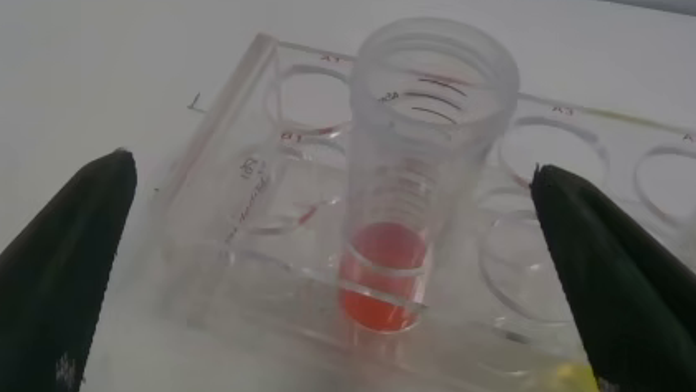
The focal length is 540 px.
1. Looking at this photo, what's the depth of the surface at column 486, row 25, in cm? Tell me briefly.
From the lens, the surface at column 486, row 25 is about 31.0 cm away.
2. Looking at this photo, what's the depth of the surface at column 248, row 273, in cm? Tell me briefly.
From the lens, the surface at column 248, row 273 is about 20.8 cm away.
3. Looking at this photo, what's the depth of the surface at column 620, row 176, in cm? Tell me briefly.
From the lens, the surface at column 620, row 176 is about 24.9 cm away.
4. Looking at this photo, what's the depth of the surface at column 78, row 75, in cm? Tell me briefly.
From the lens, the surface at column 78, row 75 is about 28.0 cm away.
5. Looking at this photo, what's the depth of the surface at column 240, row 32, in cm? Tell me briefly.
From the lens, the surface at column 240, row 32 is about 30.5 cm away.
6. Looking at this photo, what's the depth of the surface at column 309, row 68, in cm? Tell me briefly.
From the lens, the surface at column 309, row 68 is about 28.9 cm away.
